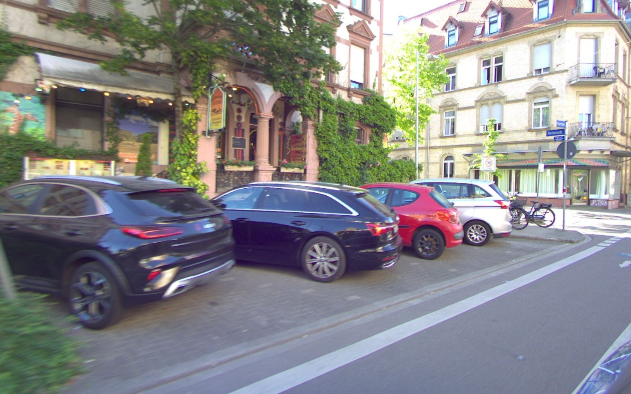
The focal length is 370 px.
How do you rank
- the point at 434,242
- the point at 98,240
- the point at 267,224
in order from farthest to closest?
the point at 434,242, the point at 267,224, the point at 98,240

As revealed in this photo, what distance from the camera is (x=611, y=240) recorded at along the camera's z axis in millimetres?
10297

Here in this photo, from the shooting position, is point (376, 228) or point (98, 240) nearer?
point (98, 240)

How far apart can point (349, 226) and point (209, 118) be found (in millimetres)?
6305

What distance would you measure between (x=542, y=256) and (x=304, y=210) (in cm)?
575

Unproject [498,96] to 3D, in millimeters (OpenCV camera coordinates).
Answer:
(14135, -7521, 28244)

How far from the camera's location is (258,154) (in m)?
11.6

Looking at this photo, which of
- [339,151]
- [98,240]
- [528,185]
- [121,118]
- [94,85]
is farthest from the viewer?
[528,185]

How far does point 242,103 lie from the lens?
42.2 ft

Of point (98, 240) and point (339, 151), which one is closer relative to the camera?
point (98, 240)

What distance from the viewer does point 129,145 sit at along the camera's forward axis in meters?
10.9

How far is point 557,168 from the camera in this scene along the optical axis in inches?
1181

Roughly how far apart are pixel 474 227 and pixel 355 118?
29.9 ft

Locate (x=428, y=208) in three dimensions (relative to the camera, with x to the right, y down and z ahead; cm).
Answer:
(230, 21, 749)

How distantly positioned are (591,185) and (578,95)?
237 inches

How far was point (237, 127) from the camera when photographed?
1290 centimetres

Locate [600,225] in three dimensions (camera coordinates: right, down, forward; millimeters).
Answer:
(10927, 1030, 14190)

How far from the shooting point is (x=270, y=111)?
45.5ft

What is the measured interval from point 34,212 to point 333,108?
1015cm

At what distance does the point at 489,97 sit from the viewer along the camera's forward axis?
94.5 ft

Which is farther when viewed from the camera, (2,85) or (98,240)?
(2,85)

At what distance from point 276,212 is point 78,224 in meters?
2.72

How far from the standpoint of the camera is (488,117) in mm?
24549
